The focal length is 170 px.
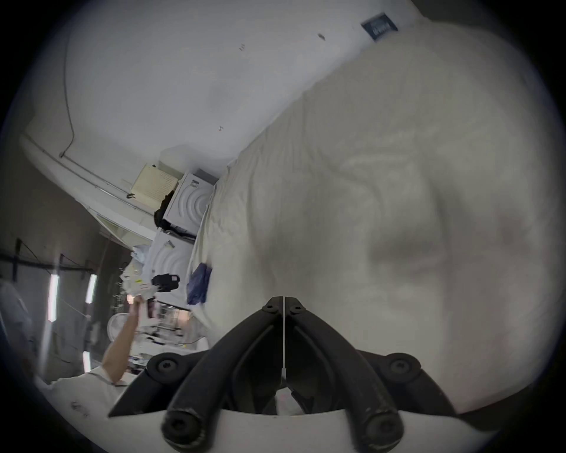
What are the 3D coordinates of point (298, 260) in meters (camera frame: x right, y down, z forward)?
(0.029, 0.065, 0.320)

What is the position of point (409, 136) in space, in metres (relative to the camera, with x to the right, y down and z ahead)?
(0.216, -0.153, 0.204)

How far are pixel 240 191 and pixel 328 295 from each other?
64.7cm

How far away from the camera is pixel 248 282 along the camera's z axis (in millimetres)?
422

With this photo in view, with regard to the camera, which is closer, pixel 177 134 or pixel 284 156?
pixel 284 156

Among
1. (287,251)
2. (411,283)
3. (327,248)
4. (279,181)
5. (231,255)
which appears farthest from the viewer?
(231,255)

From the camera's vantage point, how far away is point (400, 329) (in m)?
0.142

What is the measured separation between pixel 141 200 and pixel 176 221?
0.609m

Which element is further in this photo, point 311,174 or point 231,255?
point 231,255

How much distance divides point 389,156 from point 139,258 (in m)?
1.891

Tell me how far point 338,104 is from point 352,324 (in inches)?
22.08

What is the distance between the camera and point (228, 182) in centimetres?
104.3

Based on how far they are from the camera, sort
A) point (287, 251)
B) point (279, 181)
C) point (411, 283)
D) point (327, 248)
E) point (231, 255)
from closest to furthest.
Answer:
point (411, 283) → point (327, 248) → point (287, 251) → point (279, 181) → point (231, 255)

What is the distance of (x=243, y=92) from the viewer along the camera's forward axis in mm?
852

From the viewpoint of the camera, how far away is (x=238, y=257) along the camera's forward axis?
511 mm

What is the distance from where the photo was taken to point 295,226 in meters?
0.361

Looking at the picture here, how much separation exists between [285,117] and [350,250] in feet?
2.601

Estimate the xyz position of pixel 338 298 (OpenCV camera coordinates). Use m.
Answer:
(0.082, 0.107, 0.227)

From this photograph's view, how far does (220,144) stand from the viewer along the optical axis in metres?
1.289

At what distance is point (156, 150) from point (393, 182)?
81.06 inches

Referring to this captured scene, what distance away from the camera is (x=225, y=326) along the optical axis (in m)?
0.440

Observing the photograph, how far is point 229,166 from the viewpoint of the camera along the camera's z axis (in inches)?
51.05

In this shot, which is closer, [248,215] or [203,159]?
[248,215]
